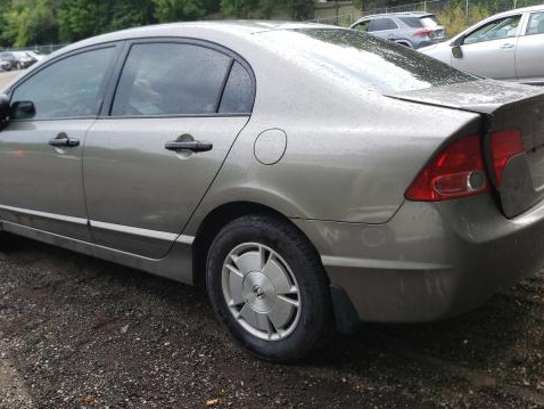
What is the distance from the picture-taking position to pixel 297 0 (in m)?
41.0

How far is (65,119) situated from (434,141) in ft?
8.09

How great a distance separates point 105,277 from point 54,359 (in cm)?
109

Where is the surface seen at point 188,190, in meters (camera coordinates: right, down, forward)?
(-0.42, -0.07, 3.05)

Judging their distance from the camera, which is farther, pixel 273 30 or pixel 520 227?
pixel 273 30

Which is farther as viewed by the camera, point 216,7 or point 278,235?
point 216,7

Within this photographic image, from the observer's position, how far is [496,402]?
2.57 meters

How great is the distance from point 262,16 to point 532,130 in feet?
144

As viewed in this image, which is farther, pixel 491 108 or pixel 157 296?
pixel 157 296

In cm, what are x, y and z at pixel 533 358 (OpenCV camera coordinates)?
(119, 70, 286)

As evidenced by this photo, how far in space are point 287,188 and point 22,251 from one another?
307 centimetres

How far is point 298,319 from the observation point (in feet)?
9.18

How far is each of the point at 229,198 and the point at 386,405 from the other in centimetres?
113

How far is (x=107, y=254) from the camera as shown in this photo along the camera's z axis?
12.1 feet

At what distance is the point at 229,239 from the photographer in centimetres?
295

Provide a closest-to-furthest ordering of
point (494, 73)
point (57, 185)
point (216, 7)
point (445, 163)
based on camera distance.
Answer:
1. point (445, 163)
2. point (57, 185)
3. point (494, 73)
4. point (216, 7)

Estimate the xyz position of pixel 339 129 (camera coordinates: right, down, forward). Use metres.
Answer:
(0.29, -0.32, 2.61)

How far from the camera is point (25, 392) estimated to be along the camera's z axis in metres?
2.86

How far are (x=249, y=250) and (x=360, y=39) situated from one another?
4.81 ft

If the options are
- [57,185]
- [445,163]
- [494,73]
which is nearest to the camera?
[445,163]

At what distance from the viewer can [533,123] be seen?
9.09 feet

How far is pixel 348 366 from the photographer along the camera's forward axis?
2913 mm

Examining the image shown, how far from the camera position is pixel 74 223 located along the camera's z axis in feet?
12.5
